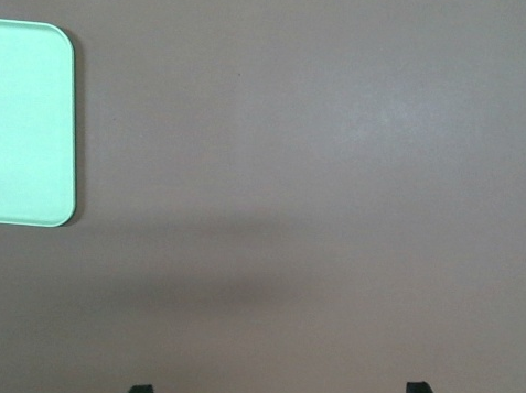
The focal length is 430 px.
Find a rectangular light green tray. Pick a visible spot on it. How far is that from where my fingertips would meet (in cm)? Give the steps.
Where the fingertips would meet: at (281, 389), depth ≈ 16.4 cm
Rectangular light green tray: at (13, 66), depth ≈ 55.6 cm
Forward = object depth - fingertip depth = 55.6 - 16.4 = 39.2 cm
Right of the fingertips ≈ -37.8 cm
Down from the fingertips ≈ -28.1 cm
Distance = √(forward² + right² + down²) = √(39.2² + (-37.8)² + (-28.1)²) = 61.3 cm
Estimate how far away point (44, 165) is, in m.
0.578
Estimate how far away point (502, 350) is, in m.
0.623
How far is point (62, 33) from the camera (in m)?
0.545
